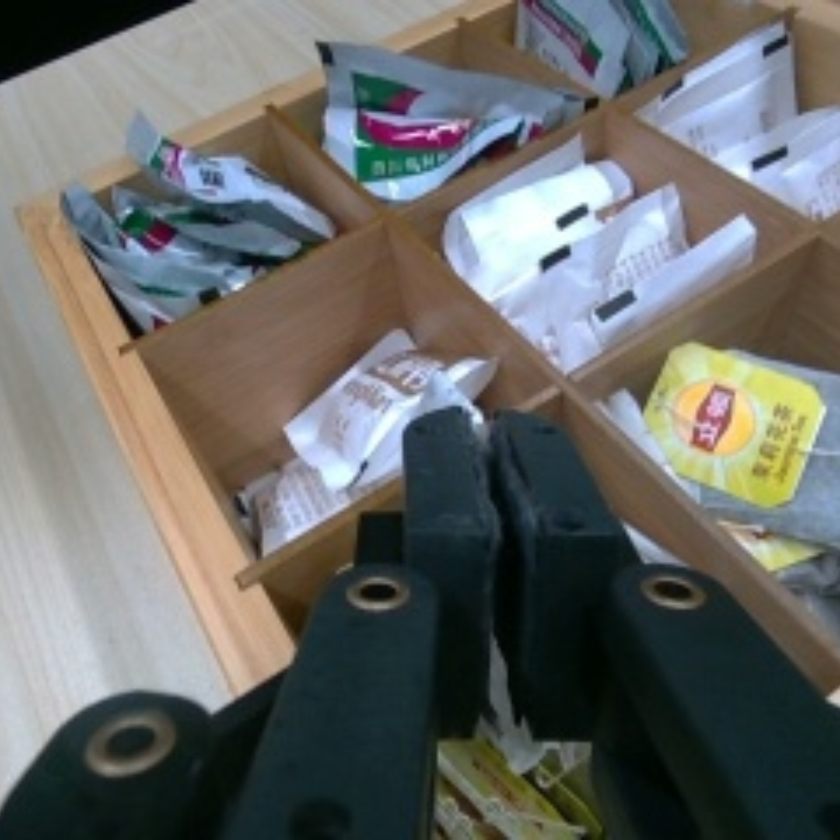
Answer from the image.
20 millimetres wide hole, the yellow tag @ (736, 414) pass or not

Nope

